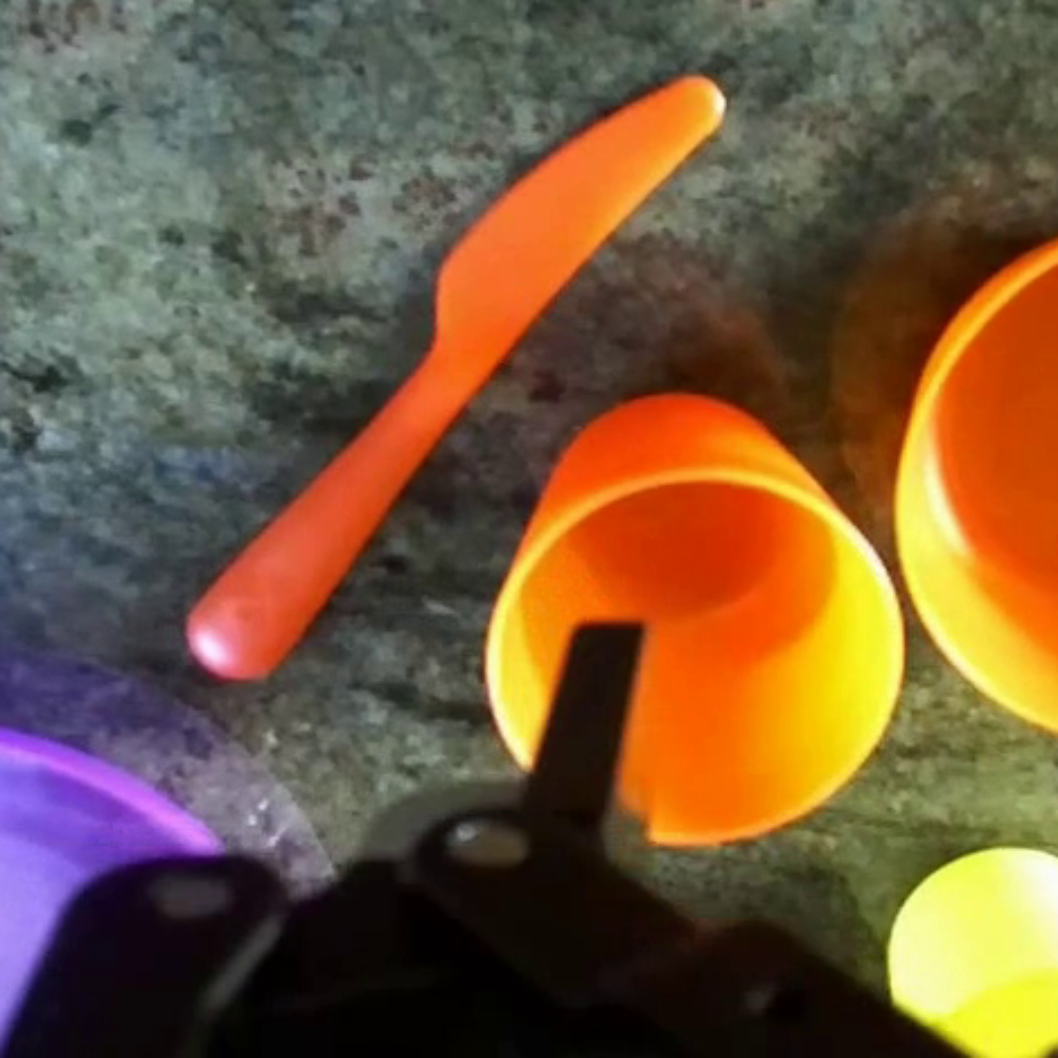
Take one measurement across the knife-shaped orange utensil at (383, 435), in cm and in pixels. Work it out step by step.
Real size ~ 16.6 cm
Edges: (198, 662), (668, 87)
Size in the image = sqrt((668 - 198)**2 + (662 - 87)**2) = 743 px
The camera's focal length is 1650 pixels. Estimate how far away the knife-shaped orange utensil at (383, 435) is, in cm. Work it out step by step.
Depth = focal length * real size / size in the image = 1650 * 16.6 / 743 = 36.9 cm
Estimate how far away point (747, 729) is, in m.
0.348
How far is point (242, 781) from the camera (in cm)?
39.7
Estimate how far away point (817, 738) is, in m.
0.331
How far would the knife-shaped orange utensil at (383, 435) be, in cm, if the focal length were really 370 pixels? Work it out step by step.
Depth = focal length * real size / size in the image = 370 * 16.6 / 743 = 8.3 cm
